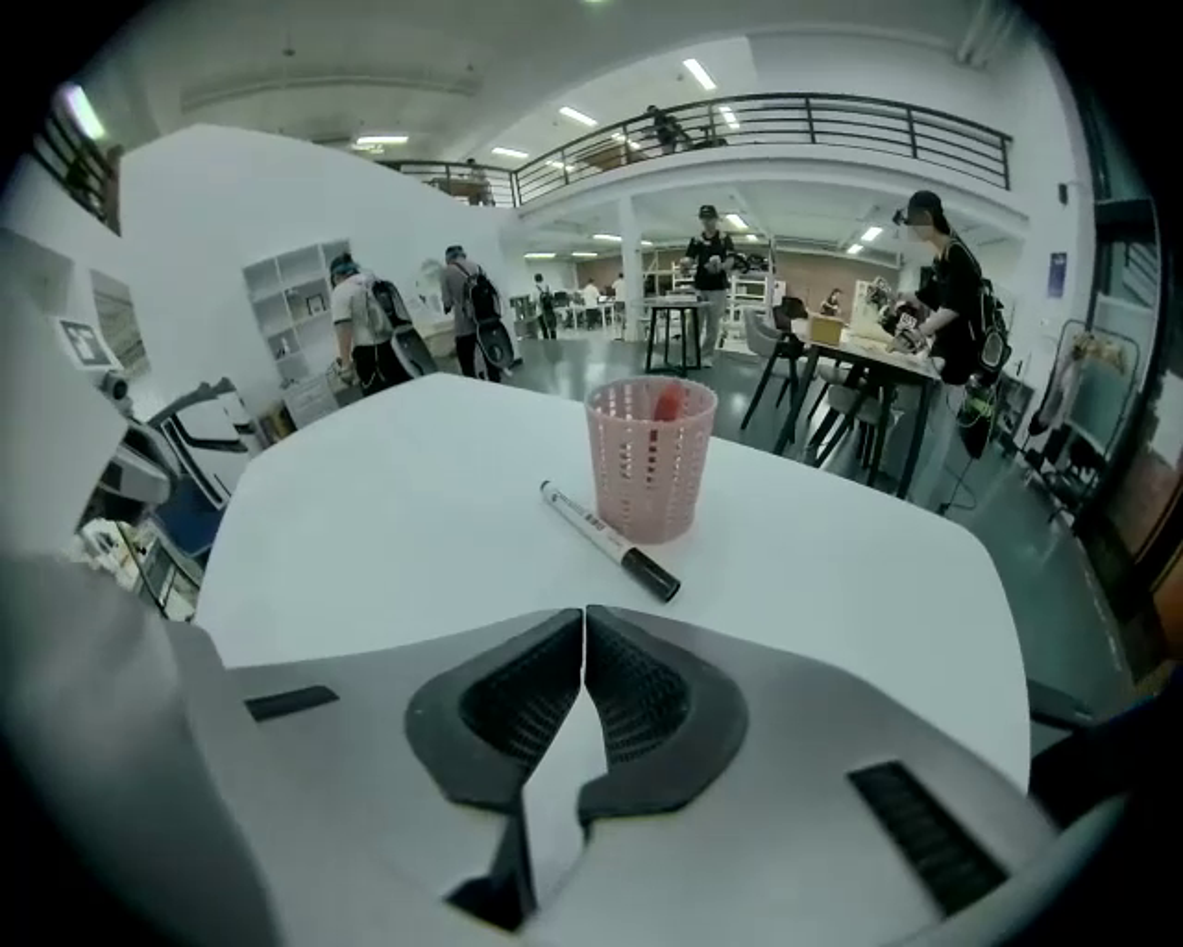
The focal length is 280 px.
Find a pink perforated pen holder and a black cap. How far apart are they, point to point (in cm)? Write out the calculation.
Pink perforated pen holder: pixel (649, 455), depth ≈ 16.3 cm
Black cap: pixel (649, 576), depth ≈ 16.8 cm
Offset across the image ≈ 7.6 cm
Depth offset = 16.8 - 16.3 = 0.5 cm
Total distance = √(offset across the image² + depth offset²) = √(7.6² + 0.5²) = 7.6 cm
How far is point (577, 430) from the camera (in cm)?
36.1
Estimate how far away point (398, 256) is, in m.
2.157
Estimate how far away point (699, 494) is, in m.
0.240
